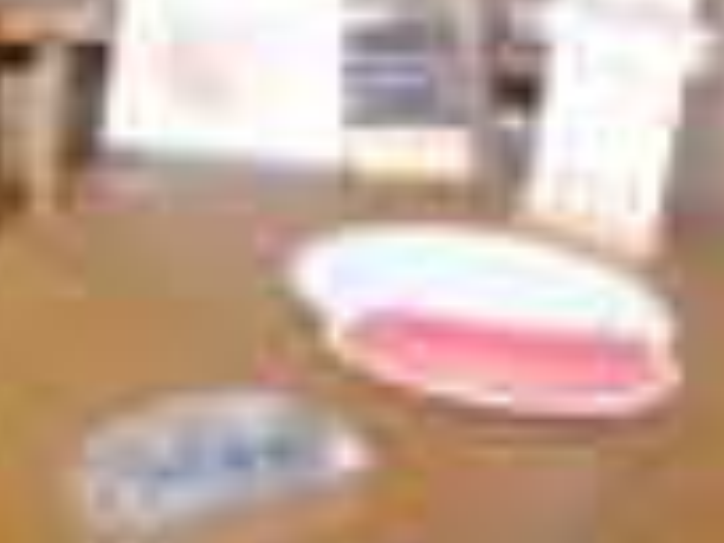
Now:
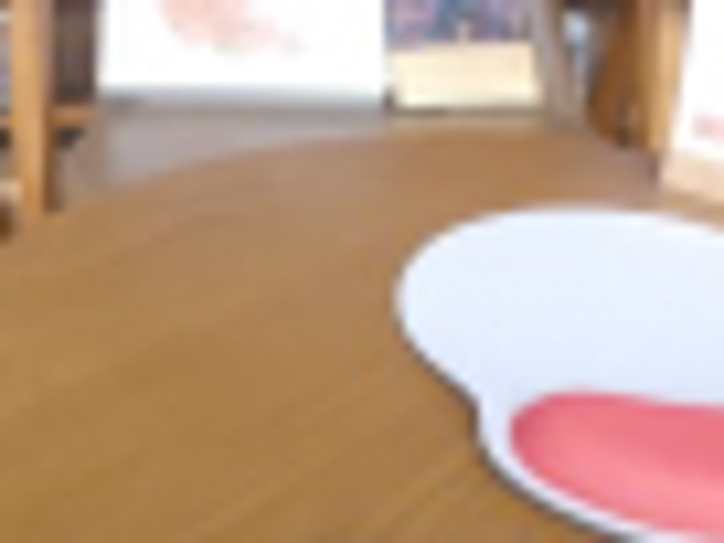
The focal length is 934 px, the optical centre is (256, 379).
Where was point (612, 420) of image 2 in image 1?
[409, 325]
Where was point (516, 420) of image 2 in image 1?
[350, 324]
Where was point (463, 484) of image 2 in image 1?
[303, 354]
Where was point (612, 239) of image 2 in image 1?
[462, 247]
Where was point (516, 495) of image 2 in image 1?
[336, 362]
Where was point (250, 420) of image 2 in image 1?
[180, 319]
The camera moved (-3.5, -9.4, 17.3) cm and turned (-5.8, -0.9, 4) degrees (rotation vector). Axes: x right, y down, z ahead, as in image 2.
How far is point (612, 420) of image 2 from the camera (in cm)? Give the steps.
In image 1: (409, 325)
Lens distortion: too large to triangulate
Estimated depth: about 28.9 cm
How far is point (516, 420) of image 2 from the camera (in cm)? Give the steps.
In image 1: (350, 324)
Lens distortion: small
With the camera's turn undone = (350, 324) rotated by (5.8, 0.9, -4) degrees = (359, 221)
Shift in y = 221 - 420 = -199 px
Pixels from centre = 221 - 379 = -158 px
Depth = (focal length * move down - pixels from centre * move ahead) / shift = (934 * (-9.4) - (-158) * 17.3) / (-199) = (-8779.6 - (-2733.4)) / (-199) = -6046.2 / (-199) = 30.4 cm
